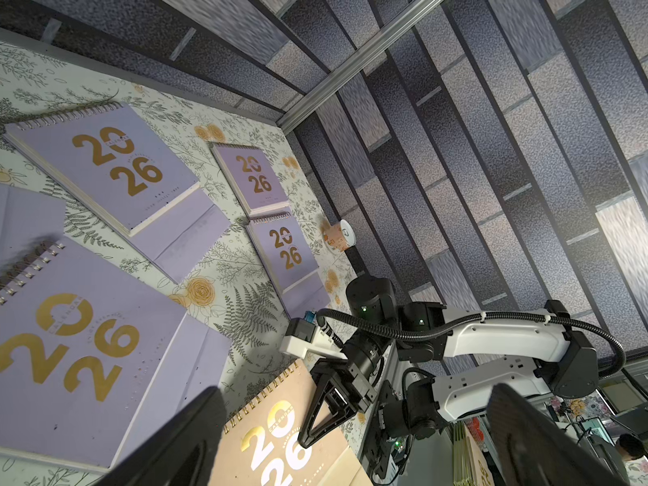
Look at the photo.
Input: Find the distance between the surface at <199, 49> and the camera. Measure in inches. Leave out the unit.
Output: 20.9
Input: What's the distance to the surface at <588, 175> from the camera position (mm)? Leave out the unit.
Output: 598
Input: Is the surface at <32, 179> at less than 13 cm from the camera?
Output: nope
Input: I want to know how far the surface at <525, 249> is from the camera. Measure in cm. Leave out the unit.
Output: 68.5
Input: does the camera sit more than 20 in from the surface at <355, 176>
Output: yep
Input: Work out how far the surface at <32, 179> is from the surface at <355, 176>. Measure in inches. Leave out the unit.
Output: 26.8
